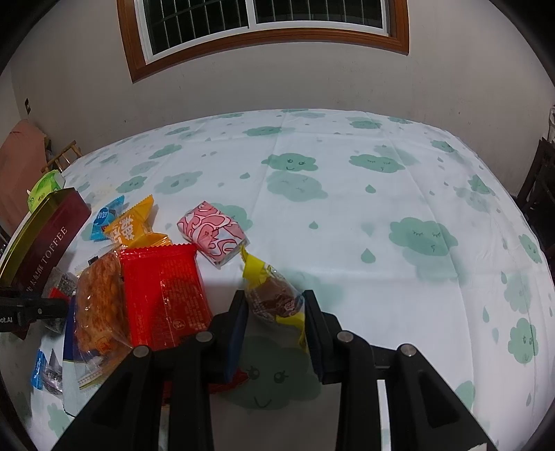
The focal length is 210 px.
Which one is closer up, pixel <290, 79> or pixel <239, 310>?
pixel <239, 310>
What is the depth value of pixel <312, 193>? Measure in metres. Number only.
0.20
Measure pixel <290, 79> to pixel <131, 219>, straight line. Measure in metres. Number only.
1.04
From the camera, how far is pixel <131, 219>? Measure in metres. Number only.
0.15
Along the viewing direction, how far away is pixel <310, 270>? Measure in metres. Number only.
0.14
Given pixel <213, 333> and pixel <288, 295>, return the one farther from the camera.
pixel <288, 295>
